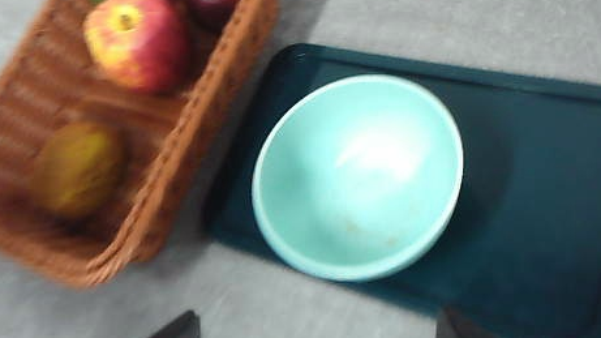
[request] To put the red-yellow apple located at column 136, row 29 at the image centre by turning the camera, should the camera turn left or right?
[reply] left
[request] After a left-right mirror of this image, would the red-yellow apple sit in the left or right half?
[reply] right
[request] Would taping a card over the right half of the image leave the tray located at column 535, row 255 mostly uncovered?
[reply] no
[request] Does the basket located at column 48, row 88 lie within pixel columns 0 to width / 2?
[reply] yes
